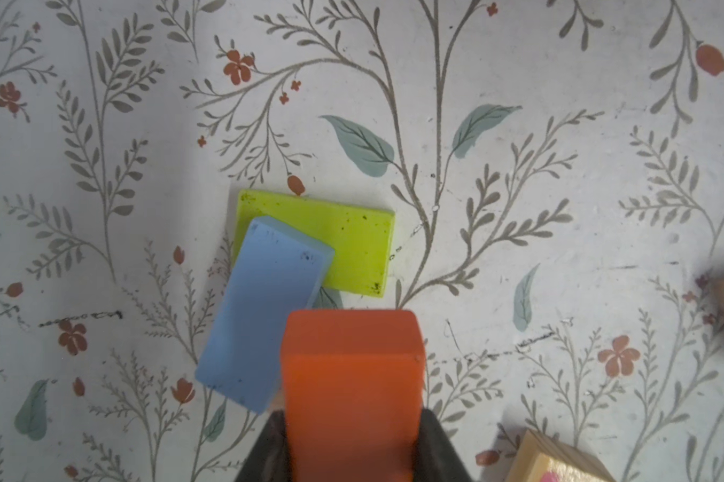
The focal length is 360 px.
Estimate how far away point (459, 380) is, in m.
0.15
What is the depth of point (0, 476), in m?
0.19
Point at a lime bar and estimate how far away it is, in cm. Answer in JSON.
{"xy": [356, 230], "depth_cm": 13.2}
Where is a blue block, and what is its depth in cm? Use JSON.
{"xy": [281, 266], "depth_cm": 12.1}
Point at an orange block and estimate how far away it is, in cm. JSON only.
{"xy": [352, 355], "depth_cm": 7.3}
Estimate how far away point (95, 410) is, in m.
0.17
